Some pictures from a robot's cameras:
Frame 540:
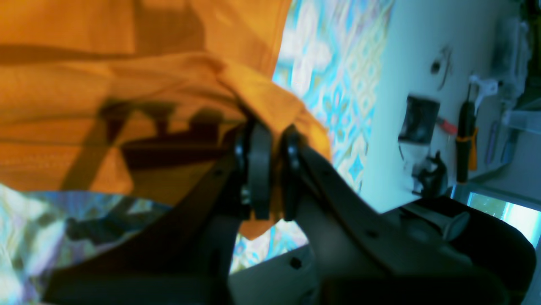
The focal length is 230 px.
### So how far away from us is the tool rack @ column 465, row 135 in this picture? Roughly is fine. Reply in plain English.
Looks like 22in.

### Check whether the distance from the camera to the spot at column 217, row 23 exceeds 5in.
yes

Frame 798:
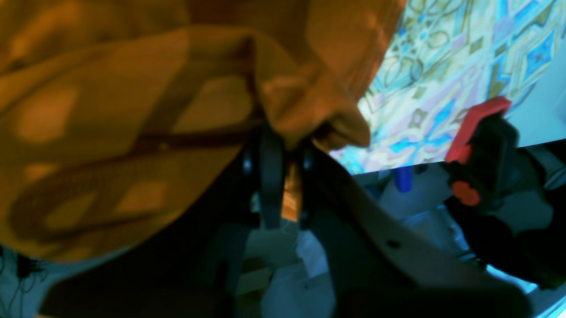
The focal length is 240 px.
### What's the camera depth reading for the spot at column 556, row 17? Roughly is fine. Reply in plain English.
It's 5in away.

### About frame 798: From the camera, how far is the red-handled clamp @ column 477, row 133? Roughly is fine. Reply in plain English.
It's roughly 7in from the lens.

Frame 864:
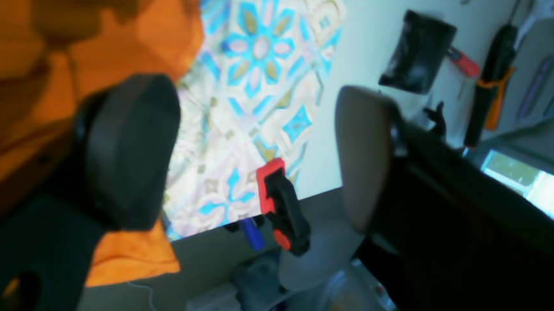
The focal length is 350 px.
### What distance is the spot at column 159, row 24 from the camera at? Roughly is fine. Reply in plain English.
7in or so.

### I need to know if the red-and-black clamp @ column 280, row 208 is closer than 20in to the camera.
yes

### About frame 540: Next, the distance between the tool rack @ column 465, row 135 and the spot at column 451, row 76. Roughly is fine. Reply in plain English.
That's roughly 6in.

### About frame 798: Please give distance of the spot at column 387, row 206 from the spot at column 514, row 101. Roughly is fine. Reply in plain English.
Just about 40in.

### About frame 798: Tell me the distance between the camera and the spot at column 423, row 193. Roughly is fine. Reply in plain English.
Roughly 42in.

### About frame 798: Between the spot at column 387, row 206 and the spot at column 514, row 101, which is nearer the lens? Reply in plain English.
It's the spot at column 514, row 101.

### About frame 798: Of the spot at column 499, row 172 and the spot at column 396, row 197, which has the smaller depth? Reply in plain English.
Looks like the spot at column 499, row 172.

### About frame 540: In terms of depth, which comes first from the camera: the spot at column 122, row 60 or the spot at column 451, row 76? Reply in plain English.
the spot at column 122, row 60

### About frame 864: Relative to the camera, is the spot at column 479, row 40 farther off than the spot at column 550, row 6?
no

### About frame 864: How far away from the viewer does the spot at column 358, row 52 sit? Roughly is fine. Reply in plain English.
About 13in.

